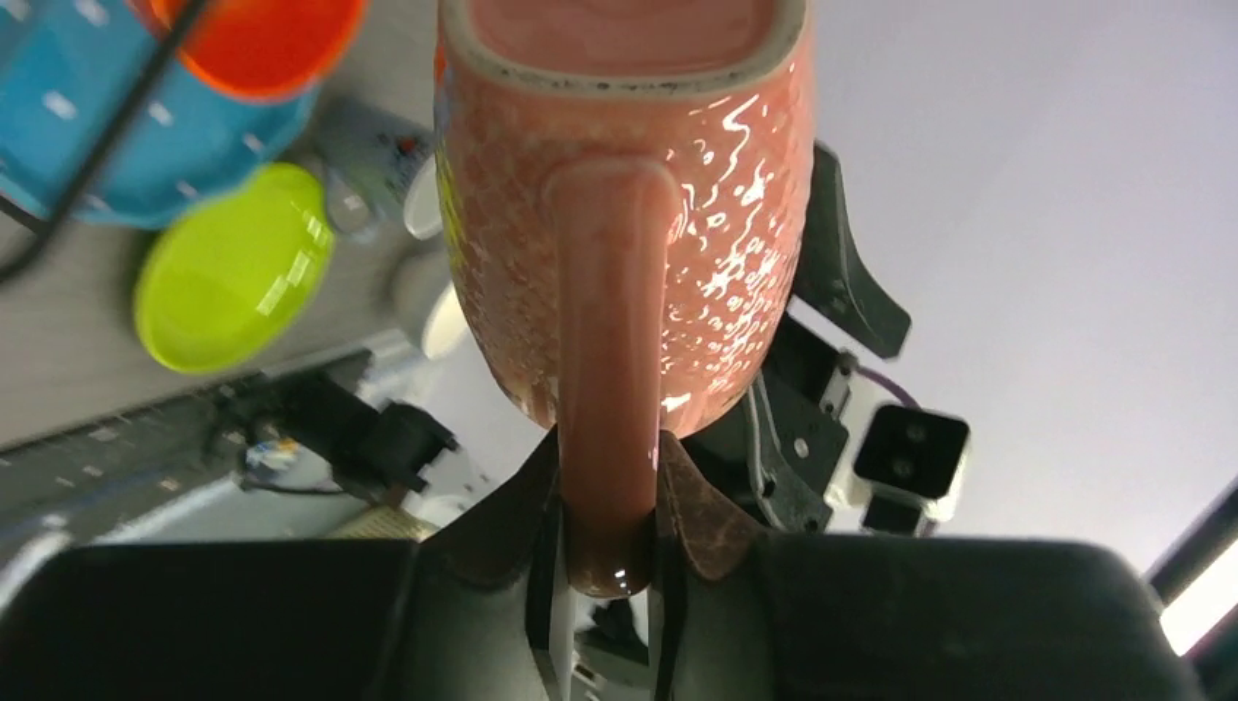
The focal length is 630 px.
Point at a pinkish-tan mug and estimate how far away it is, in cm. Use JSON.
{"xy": [625, 105], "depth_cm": 7.7}
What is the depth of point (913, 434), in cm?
28.8
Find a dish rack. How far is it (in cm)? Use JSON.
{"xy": [44, 227], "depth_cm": 28.1}
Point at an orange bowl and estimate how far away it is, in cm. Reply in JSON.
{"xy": [264, 44], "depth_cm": 27.9}
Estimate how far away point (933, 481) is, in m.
0.276
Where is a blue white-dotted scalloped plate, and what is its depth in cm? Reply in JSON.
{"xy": [203, 138], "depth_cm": 33.5}
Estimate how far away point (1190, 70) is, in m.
0.637
